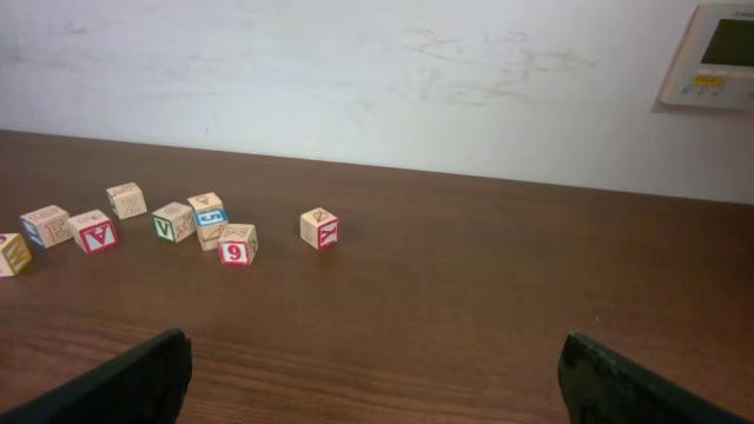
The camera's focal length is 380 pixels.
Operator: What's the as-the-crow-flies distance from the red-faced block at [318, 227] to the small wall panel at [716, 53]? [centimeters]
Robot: 56.1 centimeters
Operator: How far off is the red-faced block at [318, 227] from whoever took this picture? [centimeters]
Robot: 40.6 centimeters
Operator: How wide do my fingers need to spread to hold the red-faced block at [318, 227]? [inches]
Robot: 1.6 inches
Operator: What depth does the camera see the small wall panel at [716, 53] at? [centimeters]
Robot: 49.6 centimeters
